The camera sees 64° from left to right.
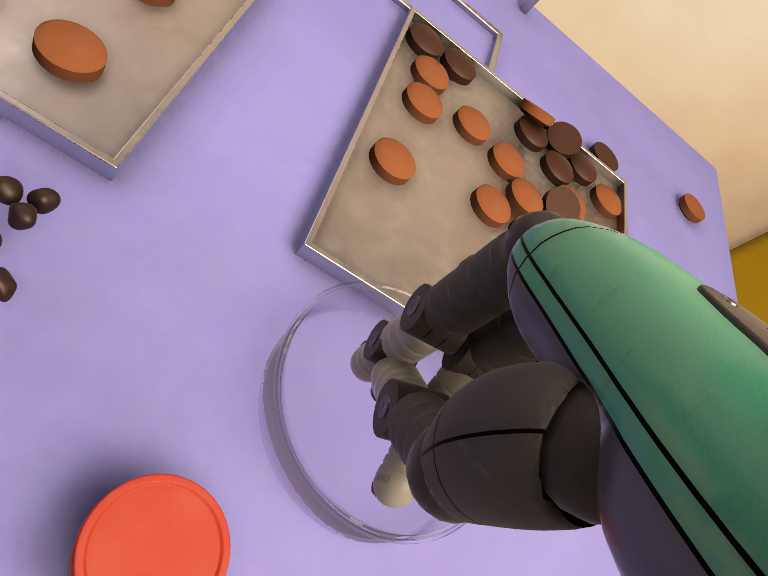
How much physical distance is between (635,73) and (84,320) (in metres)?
1.404

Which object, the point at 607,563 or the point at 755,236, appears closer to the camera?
the point at 607,563

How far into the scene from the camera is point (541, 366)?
0.105 metres

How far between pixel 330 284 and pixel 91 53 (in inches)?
11.95

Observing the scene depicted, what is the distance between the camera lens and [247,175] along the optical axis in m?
0.622

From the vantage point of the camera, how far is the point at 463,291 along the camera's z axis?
157 millimetres

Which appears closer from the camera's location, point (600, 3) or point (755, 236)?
point (600, 3)

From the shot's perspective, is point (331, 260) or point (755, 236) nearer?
point (331, 260)

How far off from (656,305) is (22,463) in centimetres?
43.6

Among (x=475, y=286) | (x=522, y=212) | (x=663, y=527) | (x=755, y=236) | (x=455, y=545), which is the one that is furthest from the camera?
(x=755, y=236)

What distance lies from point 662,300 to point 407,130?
0.727 metres

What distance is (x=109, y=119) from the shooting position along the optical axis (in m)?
0.554

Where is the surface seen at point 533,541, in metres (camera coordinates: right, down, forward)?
(0.152, 0.257, 0.620)

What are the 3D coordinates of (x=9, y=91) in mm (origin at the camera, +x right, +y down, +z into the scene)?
(-314, -165, 512)

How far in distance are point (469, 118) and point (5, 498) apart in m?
0.698

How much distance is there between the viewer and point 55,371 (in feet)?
1.454

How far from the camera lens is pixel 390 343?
188 mm

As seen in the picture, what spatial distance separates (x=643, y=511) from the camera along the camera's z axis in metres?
0.078

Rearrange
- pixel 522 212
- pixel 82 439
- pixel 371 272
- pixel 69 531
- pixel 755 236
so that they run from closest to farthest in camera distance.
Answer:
1. pixel 69 531
2. pixel 82 439
3. pixel 371 272
4. pixel 522 212
5. pixel 755 236

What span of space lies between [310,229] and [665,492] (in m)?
0.550

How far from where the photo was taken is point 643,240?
3.412 ft

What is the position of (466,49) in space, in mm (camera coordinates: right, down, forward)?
(133, -386, 990)

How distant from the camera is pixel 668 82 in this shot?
1.461m
